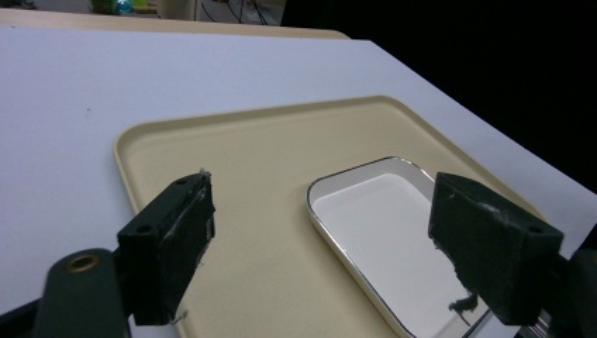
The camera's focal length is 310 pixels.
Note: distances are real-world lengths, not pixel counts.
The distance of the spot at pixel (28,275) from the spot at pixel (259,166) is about 0.17 meters.
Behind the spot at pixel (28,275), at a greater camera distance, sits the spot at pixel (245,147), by 0.13 meters.
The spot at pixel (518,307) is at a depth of 0.07 meters.
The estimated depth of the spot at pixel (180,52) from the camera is 0.39 meters.
